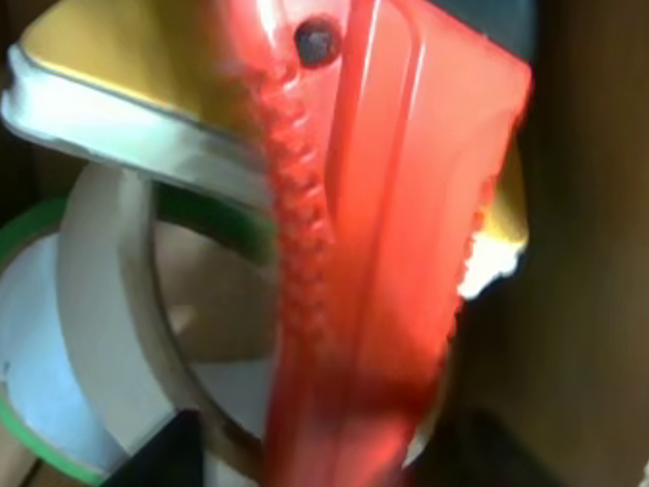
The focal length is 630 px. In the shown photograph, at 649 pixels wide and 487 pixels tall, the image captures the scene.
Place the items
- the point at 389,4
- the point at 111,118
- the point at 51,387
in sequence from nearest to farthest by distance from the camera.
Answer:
the point at 389,4 < the point at 111,118 < the point at 51,387

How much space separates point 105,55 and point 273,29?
0.113ft

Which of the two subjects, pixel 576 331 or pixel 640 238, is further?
pixel 576 331

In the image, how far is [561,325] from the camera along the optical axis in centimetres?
11.7

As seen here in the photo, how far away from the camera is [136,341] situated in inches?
3.94

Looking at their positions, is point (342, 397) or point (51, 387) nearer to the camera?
point (342, 397)

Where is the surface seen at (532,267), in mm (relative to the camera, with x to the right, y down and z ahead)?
(44, 5, 133)

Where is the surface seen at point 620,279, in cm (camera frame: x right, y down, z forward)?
(4.4, 0.5, 9.3)

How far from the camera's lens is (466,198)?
81mm

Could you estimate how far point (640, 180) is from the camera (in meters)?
0.088

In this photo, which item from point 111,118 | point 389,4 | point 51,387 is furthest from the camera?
point 51,387

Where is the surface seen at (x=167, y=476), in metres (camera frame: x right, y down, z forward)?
(-0.019, 0.027, 0.075)

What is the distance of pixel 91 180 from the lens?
109 millimetres

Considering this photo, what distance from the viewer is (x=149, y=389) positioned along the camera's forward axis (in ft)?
0.330

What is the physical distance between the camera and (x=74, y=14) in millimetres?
94

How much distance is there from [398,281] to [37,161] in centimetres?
13.4

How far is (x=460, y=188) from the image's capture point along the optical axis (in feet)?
0.261

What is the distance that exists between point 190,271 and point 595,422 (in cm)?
12.3

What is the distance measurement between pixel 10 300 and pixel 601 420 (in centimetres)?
12.4

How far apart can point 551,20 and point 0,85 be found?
133 millimetres

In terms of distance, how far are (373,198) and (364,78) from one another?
1.4 cm

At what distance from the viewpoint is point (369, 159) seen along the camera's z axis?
0.075 m
